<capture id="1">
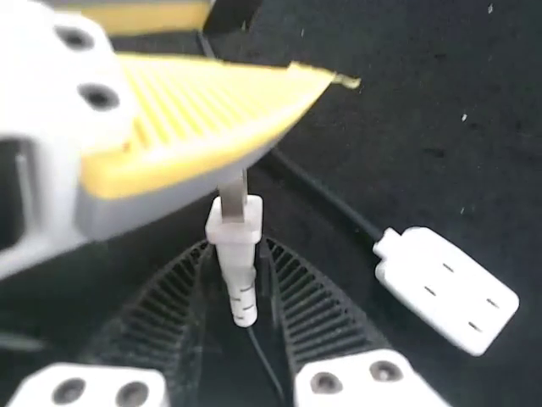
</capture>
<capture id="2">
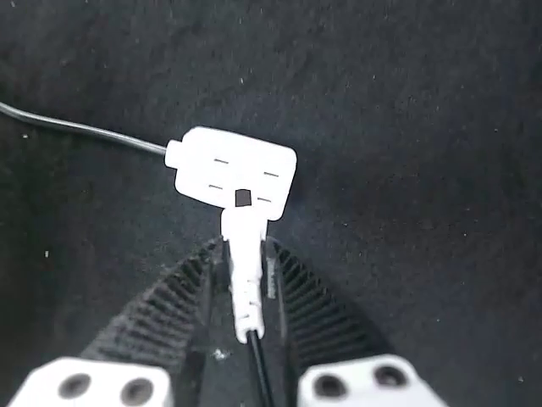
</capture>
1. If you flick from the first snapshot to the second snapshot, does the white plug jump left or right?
Left
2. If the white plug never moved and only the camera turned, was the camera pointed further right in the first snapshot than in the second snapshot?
No
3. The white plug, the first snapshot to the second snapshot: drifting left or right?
Left
